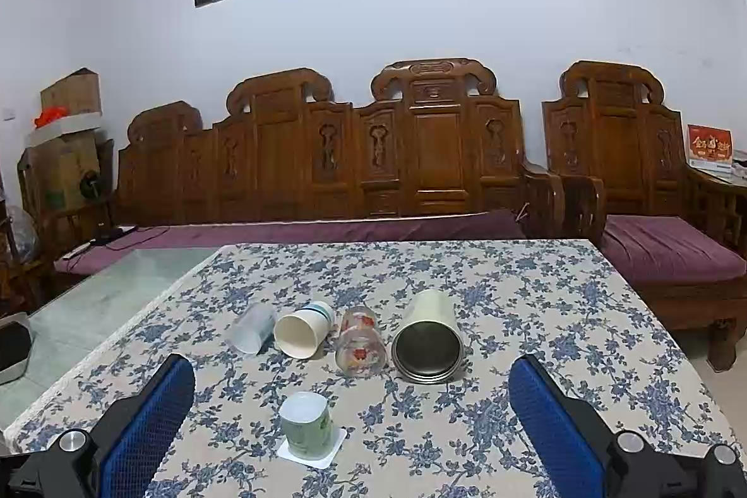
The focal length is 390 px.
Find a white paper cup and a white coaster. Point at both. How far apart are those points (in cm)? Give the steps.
White paper cup: pixel (298, 331), depth ≈ 55.1 cm
White coaster: pixel (323, 462), depth ≈ 37.0 cm
Gap across the image ≈ 11.8 cm
Depth gap = 55.1 - 37.0 = 18.1 cm
Total distance = √(gap across the image² + depth gap²) = √(11.8² + 18.1²) = 21.6 cm
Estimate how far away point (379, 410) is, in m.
0.44
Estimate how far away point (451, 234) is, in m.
1.34
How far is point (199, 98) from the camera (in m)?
1.81
